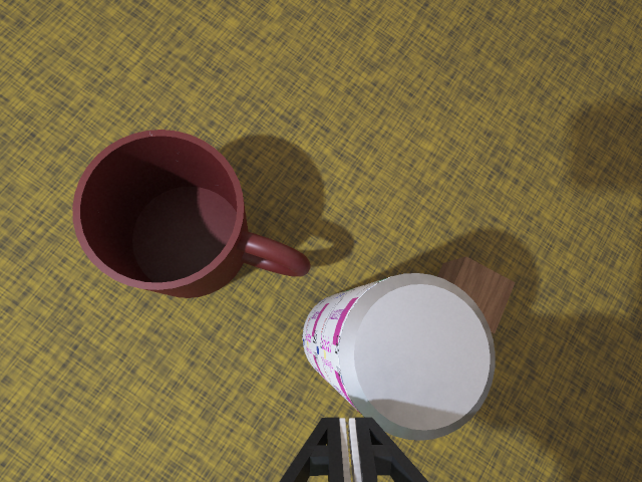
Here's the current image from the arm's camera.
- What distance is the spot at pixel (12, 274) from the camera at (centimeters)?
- 25.1cm
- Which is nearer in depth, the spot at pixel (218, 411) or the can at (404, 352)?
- the can at (404, 352)
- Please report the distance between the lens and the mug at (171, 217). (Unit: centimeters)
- 26.4cm
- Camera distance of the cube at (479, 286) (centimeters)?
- 25.2cm
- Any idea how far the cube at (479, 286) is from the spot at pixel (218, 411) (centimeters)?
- 16.7cm
